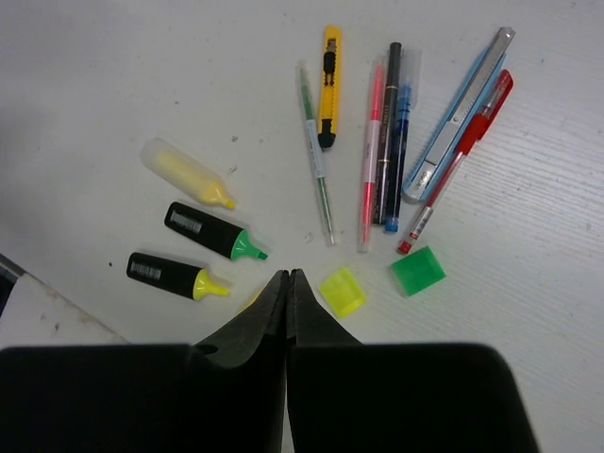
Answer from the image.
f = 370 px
1. How far does the arm still need to advance before the fingertips are even with the red pen located at <481, 122> in m? Just the number.
0.146
2. Estimate the straight-line distance from the gripper tips to the green-tipped highlighter located at <221, 236>. (in m) Just the number.
0.166
3. L/R offset to the red pen located at <481, 122> from the tips in m? Just the number. Count right as positive.
0.133
4. The green cap located at <418, 271>: still ahead of the fingertips after they advance 0.04 m in the direction they face?
Yes
5. Do you need to move left to be aligned with the green cap located at <418, 271>?
No
